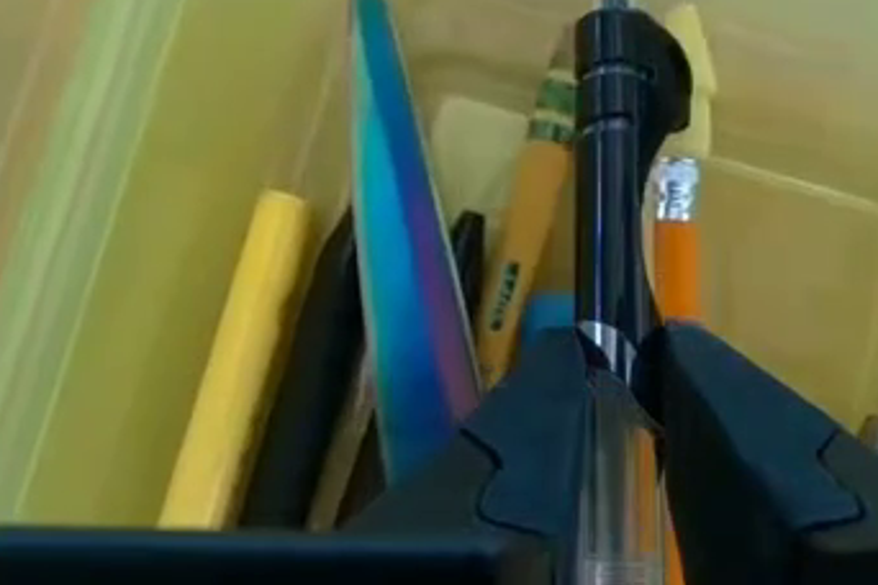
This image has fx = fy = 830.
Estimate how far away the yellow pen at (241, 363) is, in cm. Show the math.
True size ≈ 1.0 cm
Edge pixels: (209, 354), (271, 373)
Apparent size = √((271 - 209)² + (373 - 354)²) = 65 px
Depth = focal length · true size / apparent size = 830 · 1.0 / 65 = 12.8 cm
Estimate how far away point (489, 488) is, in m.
0.063
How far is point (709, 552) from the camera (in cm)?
6.6
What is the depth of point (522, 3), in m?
0.144
